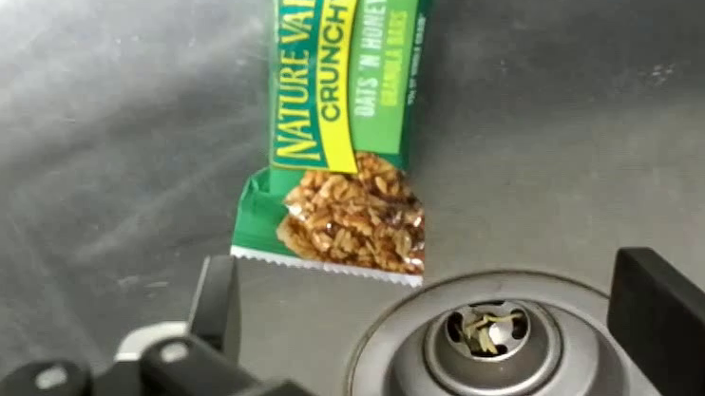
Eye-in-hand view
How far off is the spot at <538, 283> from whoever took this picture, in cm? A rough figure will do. About 24 cm from the camera.
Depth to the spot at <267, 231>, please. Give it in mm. Approximately 206 mm.
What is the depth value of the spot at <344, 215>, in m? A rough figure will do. 0.20 m, roughly.
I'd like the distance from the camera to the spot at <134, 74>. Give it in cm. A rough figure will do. About 21 cm.
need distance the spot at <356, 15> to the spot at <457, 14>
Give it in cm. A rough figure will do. I get 4 cm.
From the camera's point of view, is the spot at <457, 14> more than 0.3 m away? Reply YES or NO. NO
